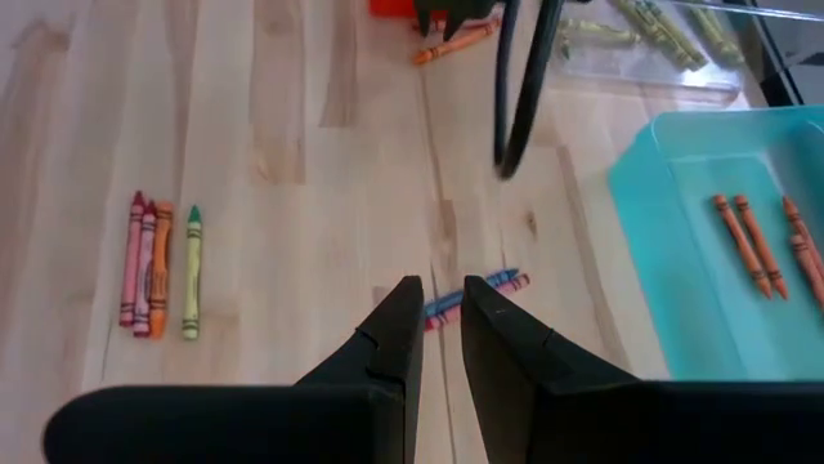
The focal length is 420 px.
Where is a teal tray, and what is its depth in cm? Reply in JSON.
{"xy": [728, 148], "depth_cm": 36.8}
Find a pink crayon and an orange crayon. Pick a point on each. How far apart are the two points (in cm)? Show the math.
Pink crayon: pixel (149, 217), depth ~ 28.1 cm
Orange crayon: pixel (744, 250), depth ~ 34.1 cm
Gap in the image plane ~ 45.2 cm
Depth gap = 34.1 - 28.1 = 6.0 cm
Distance = sqrt(gap in the image plane**2 + depth gap**2) = sqrt(45.2**2 + 6.0**2) = 45.6 cm
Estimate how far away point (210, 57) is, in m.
0.334
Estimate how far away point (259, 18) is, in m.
0.354
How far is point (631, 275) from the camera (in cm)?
32.6
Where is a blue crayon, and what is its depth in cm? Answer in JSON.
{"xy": [435, 307], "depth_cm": 29.3}
